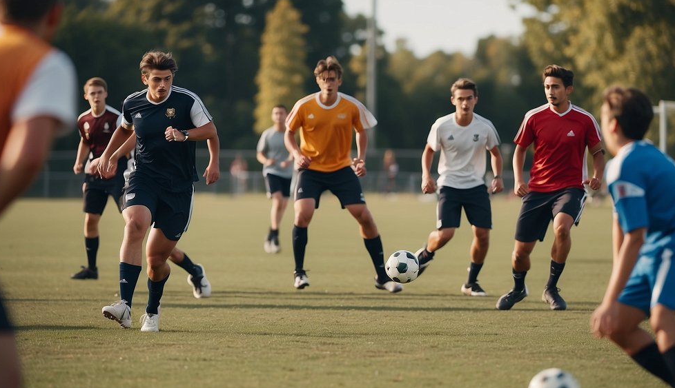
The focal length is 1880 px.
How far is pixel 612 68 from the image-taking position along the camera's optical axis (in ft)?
243

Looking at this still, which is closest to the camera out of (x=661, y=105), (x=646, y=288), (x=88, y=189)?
(x=646, y=288)

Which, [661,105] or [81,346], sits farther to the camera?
[661,105]

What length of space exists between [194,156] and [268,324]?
1.61m

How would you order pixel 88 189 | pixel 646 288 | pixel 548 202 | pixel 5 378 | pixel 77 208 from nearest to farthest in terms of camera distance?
pixel 5 378
pixel 646 288
pixel 548 202
pixel 88 189
pixel 77 208

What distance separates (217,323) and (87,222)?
7.46 metres

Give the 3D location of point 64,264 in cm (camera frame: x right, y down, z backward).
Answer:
(-374, 96, -2568)

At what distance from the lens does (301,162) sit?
67.5 feet

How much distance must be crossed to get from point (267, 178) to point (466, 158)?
1158cm

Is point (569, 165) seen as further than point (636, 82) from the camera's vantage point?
No

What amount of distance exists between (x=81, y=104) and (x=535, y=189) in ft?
206

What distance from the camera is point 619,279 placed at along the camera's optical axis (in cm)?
861

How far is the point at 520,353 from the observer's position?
42.0 ft

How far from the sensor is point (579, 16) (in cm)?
7901

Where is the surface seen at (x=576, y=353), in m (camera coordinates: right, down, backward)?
(1.62, 1.09, -12.74)

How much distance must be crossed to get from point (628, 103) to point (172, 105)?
6756mm

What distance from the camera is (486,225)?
19.6 metres

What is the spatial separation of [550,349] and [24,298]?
23.1 feet

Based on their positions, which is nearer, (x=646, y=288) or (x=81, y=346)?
(x=646, y=288)

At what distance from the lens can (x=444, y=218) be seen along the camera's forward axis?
65.3 feet

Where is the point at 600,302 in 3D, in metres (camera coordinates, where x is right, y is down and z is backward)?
(2.60, 1.07, -18.53)

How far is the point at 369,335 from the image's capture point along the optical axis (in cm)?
1418

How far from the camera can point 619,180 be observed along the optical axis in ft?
28.9
